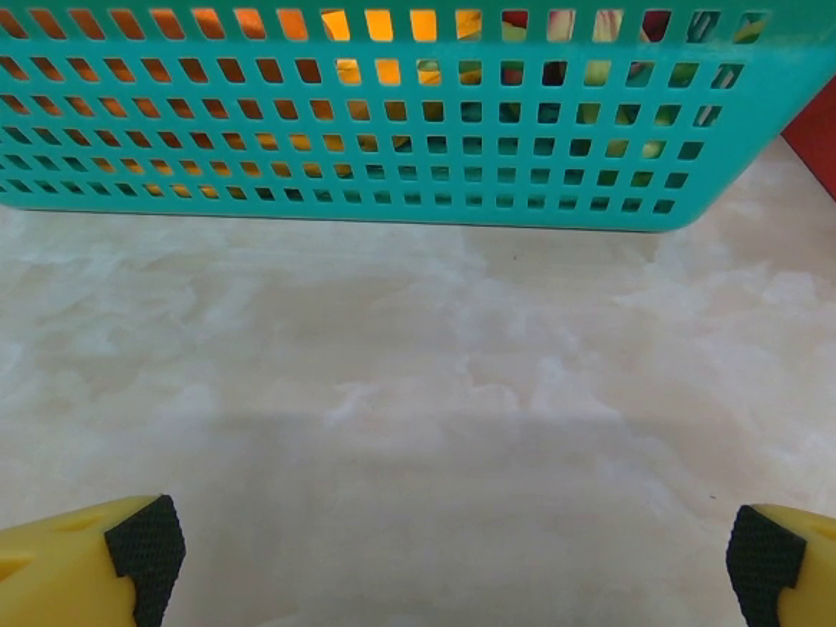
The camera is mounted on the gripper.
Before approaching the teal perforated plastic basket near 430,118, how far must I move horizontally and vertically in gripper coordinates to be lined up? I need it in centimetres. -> 0.7 cm to the left and 5.4 cm up.
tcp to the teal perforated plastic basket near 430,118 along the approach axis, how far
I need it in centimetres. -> Around 10.1 cm.
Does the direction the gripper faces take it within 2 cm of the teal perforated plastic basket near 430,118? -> No.
